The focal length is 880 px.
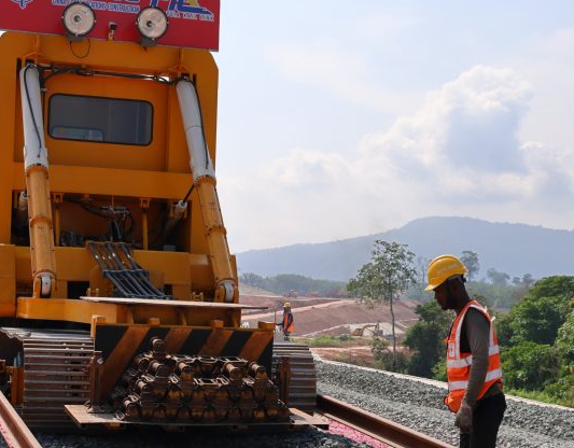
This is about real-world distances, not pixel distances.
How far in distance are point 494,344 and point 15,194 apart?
636cm

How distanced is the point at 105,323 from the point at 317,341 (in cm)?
5769

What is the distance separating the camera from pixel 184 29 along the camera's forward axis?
10391 millimetres

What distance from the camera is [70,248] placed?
915 centimetres

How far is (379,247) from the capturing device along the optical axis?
54.4 meters

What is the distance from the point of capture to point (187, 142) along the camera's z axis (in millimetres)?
9780

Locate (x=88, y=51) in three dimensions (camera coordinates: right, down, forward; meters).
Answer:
(-2.25, -1.96, 10.00)

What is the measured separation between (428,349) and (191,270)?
121ft

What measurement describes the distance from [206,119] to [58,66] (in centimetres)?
178

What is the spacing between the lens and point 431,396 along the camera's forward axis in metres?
14.9

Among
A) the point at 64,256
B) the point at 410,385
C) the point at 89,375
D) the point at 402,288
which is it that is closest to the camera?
the point at 89,375

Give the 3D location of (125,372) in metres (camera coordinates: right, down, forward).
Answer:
(-1.40, 1.29, 7.53)

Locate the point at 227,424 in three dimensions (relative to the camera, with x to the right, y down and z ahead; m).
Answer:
(-0.49, 1.66, 7.15)

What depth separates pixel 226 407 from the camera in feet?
23.7

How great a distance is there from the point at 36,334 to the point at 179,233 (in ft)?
9.16

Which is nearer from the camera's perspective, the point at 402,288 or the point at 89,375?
the point at 89,375

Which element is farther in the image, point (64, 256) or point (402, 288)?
point (402, 288)

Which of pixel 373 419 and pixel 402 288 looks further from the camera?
pixel 402 288

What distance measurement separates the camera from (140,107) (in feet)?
34.0

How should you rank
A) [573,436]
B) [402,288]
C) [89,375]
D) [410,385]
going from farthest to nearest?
[402,288] → [410,385] → [573,436] → [89,375]

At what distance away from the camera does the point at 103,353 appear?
7.47 metres

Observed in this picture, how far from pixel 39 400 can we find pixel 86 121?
3.92 meters

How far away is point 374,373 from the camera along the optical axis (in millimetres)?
17838
